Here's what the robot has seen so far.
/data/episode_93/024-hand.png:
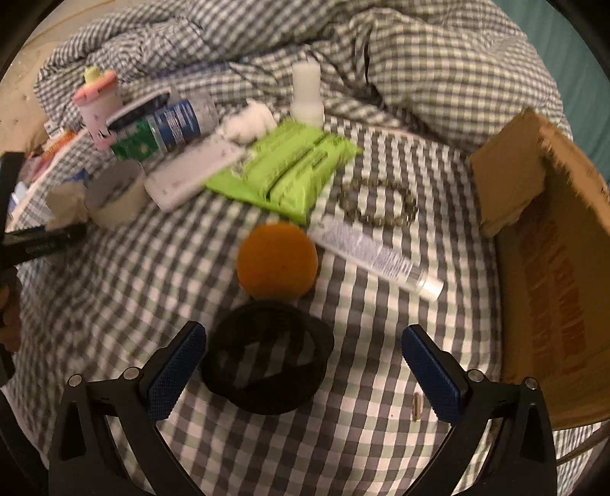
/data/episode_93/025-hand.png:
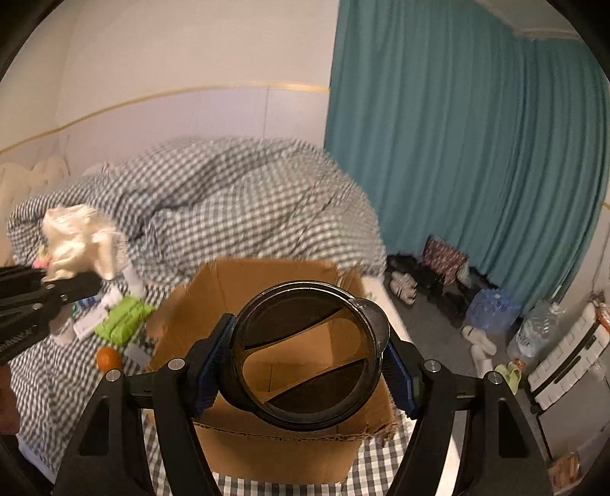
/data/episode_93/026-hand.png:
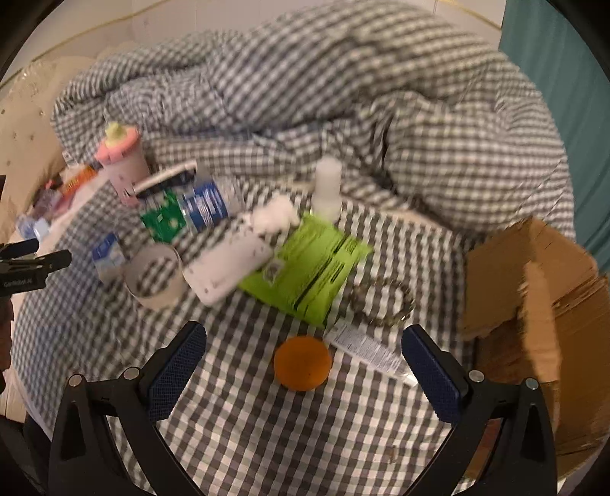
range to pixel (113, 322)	0.221 m
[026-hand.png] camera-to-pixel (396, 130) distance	0.265 m
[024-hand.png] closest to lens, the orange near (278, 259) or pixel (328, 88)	the orange near (278, 259)
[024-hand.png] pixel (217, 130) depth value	0.253 m
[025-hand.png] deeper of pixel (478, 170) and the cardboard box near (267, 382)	pixel (478, 170)
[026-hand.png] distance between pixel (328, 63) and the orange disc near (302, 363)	0.340 m
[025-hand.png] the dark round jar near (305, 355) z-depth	0.397 m
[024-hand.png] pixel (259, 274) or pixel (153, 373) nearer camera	pixel (153, 373)
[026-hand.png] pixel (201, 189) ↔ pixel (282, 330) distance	0.214 m
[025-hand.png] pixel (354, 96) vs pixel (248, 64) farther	pixel (354, 96)
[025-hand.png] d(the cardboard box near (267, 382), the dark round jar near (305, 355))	0.086 m
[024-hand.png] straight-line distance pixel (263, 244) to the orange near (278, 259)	0.014 m
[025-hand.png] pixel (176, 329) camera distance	0.271 m
